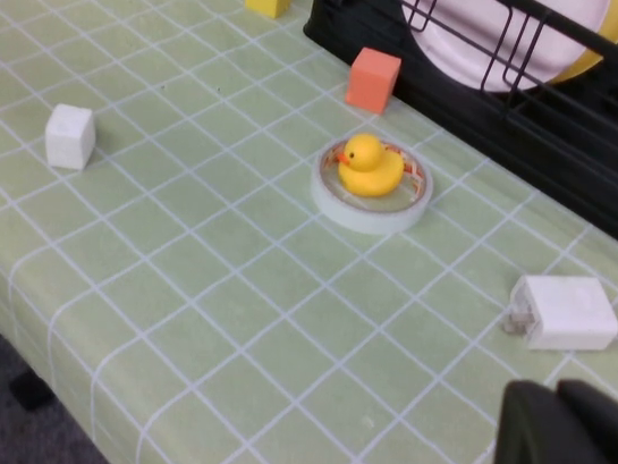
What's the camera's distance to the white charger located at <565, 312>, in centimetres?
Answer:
44.2 centimetres.
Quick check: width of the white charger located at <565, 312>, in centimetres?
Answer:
4.8 centimetres.
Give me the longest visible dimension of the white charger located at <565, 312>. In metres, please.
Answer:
0.068 metres.
